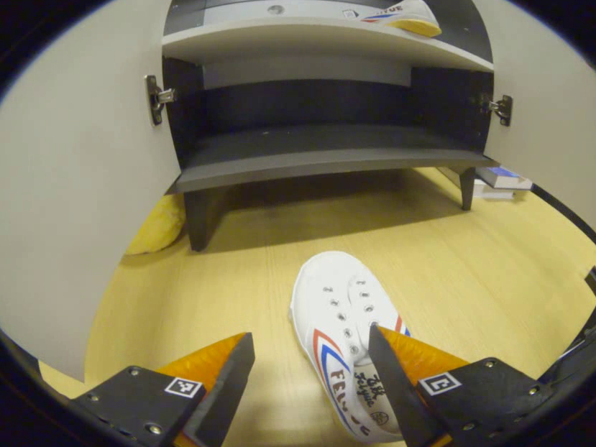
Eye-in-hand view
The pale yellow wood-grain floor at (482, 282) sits 24.2 centimetres from the camera.
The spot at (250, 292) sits 27.0 centimetres from the camera.
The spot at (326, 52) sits 40.4 centimetres from the camera.
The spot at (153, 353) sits 18.5 centimetres from the camera.
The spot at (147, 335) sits 20.5 centimetres from the camera.
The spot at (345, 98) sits 53.0 centimetres from the camera.
